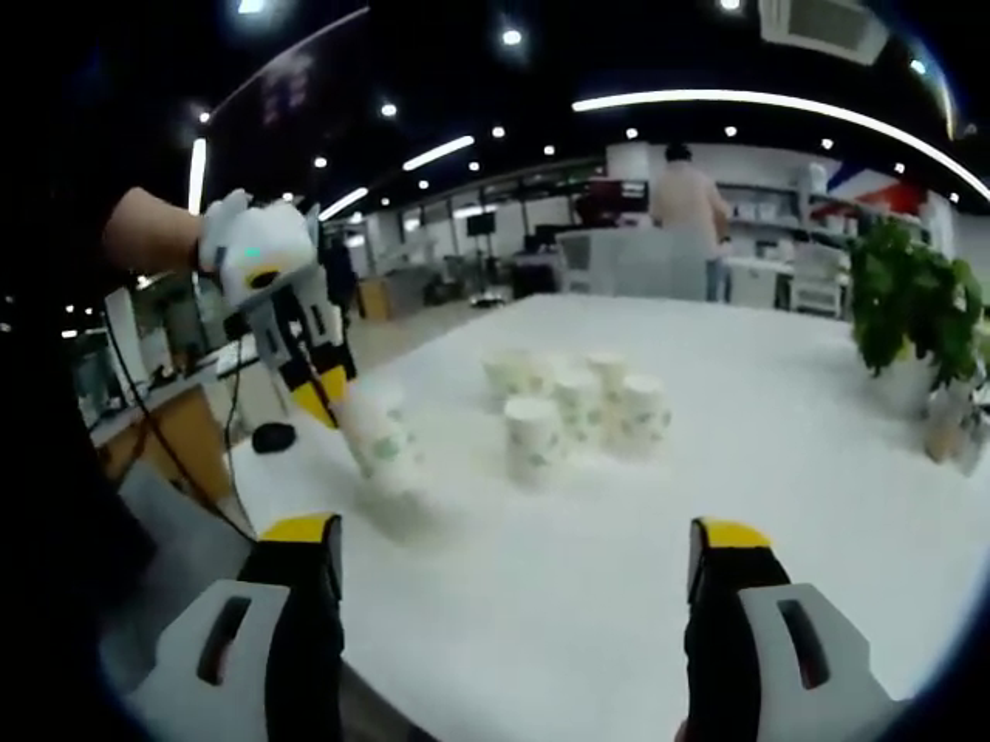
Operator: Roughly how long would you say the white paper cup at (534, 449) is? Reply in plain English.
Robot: Estimated 9.1 cm.
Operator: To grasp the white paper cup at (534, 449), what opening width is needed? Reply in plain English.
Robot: I'd put it at 5.1 cm.
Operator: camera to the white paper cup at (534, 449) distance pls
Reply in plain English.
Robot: Roughly 29.9 cm from the viewpoint.
